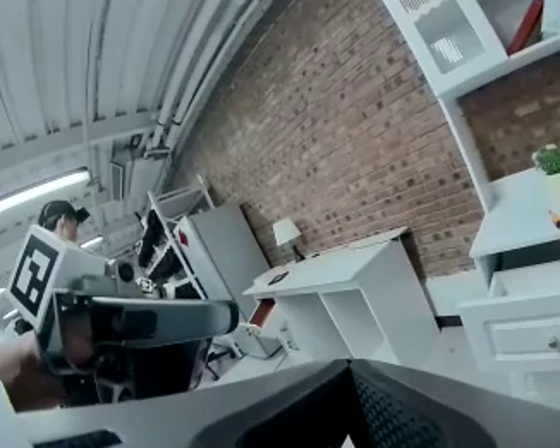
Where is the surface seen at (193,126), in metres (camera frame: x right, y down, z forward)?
(-1.031, -1.118, 2.994)

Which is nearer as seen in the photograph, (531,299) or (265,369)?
(531,299)

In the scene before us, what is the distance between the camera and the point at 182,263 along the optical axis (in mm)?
2772

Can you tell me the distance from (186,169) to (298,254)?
2.212 metres

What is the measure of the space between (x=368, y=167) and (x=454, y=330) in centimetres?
118.1

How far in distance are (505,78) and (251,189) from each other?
7.099 ft

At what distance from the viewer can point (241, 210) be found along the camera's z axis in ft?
9.168

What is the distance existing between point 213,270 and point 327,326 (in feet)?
3.814

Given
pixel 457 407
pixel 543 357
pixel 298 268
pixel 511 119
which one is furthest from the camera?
pixel 298 268

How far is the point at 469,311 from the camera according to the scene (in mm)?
436

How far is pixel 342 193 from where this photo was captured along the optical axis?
5.661ft

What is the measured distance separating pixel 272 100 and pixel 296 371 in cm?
208.1

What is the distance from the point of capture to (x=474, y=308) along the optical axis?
425 millimetres

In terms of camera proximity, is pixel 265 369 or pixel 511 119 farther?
pixel 265 369

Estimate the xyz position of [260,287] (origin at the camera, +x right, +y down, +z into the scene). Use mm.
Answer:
(-154, 463, 1911)

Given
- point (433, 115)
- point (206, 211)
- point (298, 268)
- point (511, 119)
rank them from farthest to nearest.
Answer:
point (206, 211)
point (298, 268)
point (433, 115)
point (511, 119)

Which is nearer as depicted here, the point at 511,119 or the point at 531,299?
the point at 531,299

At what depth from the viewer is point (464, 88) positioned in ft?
2.625

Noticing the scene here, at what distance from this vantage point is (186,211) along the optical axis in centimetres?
331.3

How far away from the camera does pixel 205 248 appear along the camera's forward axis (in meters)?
2.399

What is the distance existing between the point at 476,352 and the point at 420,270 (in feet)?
3.564

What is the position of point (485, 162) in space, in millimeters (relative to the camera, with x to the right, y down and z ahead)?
(959, -318, 966)

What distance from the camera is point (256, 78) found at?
1967 millimetres
